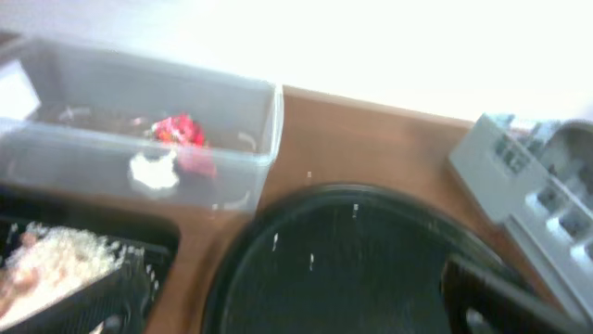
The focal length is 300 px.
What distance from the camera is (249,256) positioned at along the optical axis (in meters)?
0.315

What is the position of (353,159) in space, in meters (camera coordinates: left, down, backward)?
(-0.092, -0.015, -0.494)

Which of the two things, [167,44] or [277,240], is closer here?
[277,240]

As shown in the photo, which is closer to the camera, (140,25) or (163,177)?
(163,177)

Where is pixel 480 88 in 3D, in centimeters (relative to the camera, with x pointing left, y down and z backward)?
(-40.0, -17.4, -65.1)

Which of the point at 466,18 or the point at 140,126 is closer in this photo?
the point at 140,126

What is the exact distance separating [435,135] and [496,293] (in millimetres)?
606

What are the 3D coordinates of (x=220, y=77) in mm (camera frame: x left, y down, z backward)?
(105, -124, -410)

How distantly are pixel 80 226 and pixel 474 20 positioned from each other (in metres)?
0.696

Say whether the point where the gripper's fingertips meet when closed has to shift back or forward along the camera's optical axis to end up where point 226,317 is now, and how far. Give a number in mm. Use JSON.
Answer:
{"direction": "forward", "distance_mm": 170}

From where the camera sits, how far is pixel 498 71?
0.626 metres

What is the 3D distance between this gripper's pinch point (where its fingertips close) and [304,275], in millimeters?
232

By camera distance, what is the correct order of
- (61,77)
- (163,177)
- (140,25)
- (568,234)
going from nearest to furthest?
1. (163,177)
2. (568,234)
3. (61,77)
4. (140,25)

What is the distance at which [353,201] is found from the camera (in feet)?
1.331

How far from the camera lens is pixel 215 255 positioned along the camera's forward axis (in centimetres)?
31.3

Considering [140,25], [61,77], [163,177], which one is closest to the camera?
[163,177]

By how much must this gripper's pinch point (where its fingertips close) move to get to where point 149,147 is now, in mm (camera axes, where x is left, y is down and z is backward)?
(132, -53, -174)

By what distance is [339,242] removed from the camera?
355 mm

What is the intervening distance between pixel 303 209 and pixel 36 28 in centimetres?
60.9

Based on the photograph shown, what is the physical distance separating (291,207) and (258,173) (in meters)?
0.083

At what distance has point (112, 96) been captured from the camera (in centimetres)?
42.6

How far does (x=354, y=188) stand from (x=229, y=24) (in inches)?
15.26

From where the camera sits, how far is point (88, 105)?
43.4 cm

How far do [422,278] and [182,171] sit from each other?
0.290 metres

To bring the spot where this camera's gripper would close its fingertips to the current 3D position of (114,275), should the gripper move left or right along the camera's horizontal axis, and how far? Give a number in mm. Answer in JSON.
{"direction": "left", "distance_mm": 48}

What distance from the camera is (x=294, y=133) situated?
20.08 inches

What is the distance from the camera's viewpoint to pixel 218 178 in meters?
0.309
